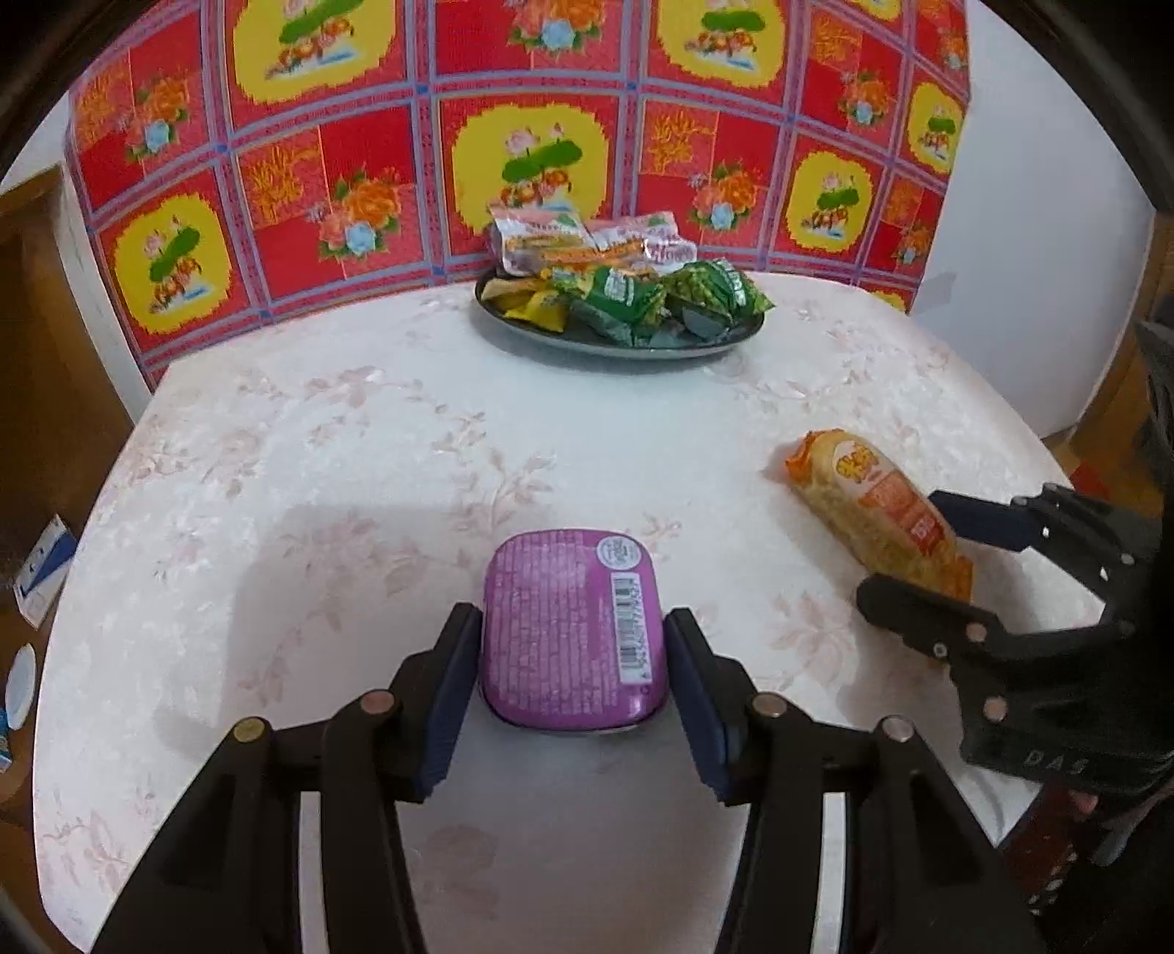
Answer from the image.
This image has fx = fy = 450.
[request] How much is the width of the purple tin? Answer in a sentence.
[reply] I'd put it at 0.045 m.
[request] Please tell me the depth of the dark oval plate as seen from the camera. Tell me briefly.
[reply] Approximately 0.211 m.
[request] Between the purple tin and the orange bag, which is at greater depth? Answer in a sentence.
[reply] I think the orange bag.
[request] I want to know how far the purple tin at (572, 647) is from the dark oval plate at (580, 339). Tell me briefly.
[reply] About 0.157 m apart.
